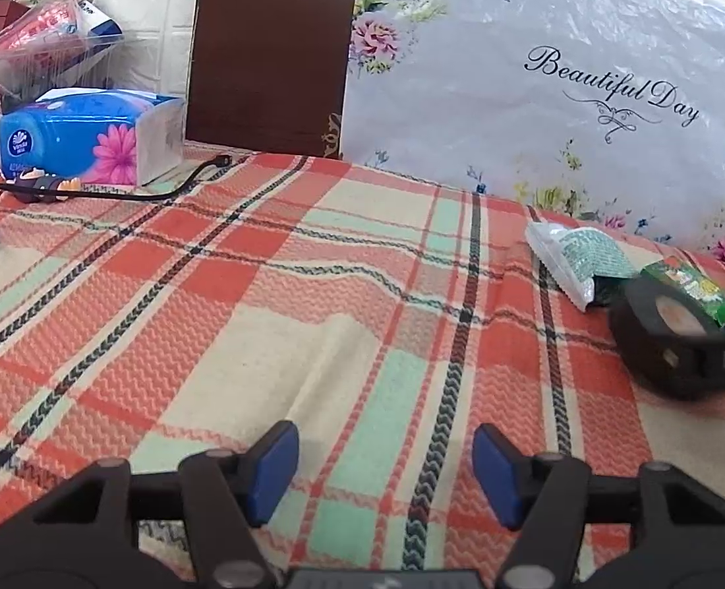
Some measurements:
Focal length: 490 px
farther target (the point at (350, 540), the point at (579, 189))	the point at (579, 189)
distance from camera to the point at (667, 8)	32 centimetres
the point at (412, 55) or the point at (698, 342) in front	the point at (698, 342)
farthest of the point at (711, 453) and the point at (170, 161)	the point at (170, 161)
